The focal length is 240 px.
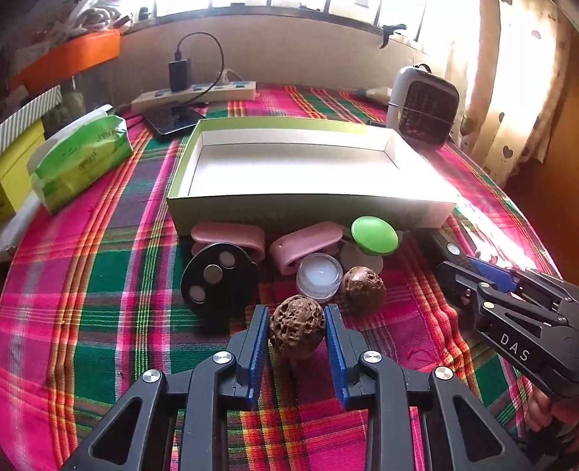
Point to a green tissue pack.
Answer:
[79, 161]

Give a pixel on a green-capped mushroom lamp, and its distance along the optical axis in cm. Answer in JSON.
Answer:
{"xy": [374, 235], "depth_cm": 13.9}

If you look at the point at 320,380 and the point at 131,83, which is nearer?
the point at 320,380

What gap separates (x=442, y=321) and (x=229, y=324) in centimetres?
13.5

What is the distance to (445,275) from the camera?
14.5cm

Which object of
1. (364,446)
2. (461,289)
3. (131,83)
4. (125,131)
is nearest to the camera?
(364,446)

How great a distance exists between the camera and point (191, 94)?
34.6cm

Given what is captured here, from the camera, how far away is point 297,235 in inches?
5.58

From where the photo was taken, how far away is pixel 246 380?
6.7 centimetres

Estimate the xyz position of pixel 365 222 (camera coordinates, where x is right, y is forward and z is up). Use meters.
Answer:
(0.048, 0.145, 0.009)

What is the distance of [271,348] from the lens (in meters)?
0.11

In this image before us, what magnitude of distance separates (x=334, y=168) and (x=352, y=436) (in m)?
0.22

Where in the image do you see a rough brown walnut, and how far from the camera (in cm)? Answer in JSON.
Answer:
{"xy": [296, 328], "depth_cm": 9.6}

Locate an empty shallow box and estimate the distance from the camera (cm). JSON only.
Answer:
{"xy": [308, 212], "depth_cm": 15.6}

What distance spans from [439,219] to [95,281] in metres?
0.28

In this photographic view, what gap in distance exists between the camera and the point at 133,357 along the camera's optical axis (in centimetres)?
9.8

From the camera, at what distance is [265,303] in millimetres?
132

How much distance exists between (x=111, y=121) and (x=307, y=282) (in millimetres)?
287

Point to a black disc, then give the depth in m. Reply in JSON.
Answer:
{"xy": [219, 278], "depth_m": 0.115}

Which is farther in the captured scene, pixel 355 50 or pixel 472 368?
pixel 355 50

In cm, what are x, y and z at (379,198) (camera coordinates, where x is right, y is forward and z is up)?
(6.2, 15.6, 2.6)

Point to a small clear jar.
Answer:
(319, 276)

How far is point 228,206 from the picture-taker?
143mm
